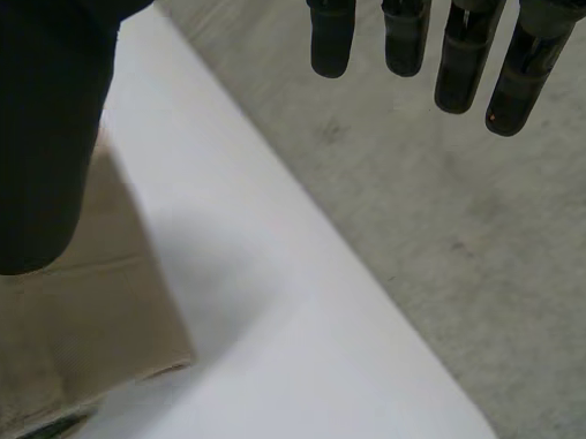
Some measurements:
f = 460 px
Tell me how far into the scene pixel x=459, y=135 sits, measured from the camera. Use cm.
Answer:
about 51.2 cm
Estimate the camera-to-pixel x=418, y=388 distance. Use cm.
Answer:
about 44.8 cm
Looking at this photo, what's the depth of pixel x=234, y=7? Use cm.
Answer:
about 56.3 cm
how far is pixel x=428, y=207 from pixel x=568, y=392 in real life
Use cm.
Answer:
about 28.1 cm
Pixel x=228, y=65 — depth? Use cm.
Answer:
about 57.7 cm
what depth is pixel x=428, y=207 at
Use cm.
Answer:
about 53.6 cm
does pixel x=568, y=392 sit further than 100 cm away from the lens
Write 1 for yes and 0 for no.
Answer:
0
